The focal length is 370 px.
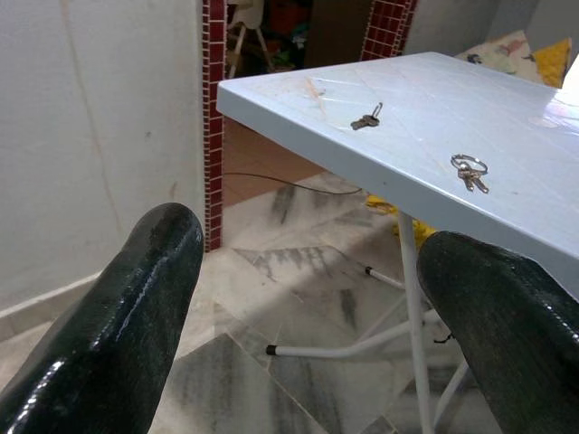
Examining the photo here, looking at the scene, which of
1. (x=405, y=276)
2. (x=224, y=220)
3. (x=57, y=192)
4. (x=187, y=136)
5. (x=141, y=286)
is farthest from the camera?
(x=224, y=220)

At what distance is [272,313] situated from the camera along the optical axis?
1074mm

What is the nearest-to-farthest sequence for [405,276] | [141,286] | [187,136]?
[141,286] < [405,276] < [187,136]

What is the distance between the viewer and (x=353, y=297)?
3.829ft

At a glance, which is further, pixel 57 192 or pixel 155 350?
pixel 57 192

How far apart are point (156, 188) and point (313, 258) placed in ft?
1.898

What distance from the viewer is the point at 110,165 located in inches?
35.74

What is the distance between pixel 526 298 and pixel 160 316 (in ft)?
0.227

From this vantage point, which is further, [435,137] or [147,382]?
[435,137]

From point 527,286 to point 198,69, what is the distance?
39.51 inches

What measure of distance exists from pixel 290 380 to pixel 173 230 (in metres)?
0.930

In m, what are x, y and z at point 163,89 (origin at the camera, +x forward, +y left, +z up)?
(0.923, 0.321, 0.315)

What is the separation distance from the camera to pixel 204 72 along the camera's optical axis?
3.065ft

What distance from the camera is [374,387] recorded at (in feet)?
3.042

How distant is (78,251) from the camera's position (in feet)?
3.080

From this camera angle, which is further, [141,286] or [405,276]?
[405,276]

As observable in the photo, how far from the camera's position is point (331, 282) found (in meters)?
1.210

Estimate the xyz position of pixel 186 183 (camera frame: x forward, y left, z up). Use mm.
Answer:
(1089, 308, 94)

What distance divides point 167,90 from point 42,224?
43.8cm

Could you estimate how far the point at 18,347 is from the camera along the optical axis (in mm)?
889

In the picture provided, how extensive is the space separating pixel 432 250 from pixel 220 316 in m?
1.014

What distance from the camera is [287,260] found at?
4.178 ft

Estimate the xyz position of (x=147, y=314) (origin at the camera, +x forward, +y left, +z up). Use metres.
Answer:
(0.066, 0.026, -0.018)
